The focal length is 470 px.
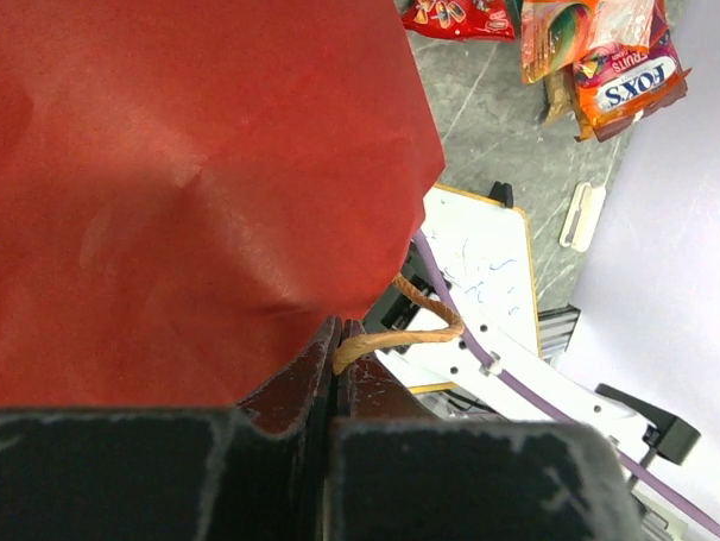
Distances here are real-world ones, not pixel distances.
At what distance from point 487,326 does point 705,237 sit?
2.083 feet

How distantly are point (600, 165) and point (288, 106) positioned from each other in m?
0.707

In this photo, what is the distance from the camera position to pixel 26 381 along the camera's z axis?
148 mm

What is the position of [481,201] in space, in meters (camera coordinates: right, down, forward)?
(0.142, -0.080, 0.540)

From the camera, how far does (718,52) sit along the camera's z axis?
27.50 inches

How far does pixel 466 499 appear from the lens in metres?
0.031

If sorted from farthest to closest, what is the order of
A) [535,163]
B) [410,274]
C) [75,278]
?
[535,163] > [410,274] > [75,278]

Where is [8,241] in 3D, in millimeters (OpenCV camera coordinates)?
(-111, -9, 146)

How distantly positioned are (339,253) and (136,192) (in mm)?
73

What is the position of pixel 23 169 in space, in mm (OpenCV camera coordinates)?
(-107, -32, 147)

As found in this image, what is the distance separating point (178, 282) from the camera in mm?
159

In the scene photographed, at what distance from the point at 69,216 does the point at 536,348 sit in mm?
535

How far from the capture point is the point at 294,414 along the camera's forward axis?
7.5 cm

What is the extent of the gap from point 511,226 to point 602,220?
390mm

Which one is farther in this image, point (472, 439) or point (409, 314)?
point (409, 314)

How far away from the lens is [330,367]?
0.102 metres

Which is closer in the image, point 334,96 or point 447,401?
point 334,96

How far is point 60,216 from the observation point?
149 mm

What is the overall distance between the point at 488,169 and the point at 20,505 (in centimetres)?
59.0

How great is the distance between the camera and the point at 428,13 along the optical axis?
399 mm

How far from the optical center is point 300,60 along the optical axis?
169 mm

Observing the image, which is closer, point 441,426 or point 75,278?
point 441,426

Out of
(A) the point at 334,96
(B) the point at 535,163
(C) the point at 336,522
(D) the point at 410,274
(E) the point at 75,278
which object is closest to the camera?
(C) the point at 336,522
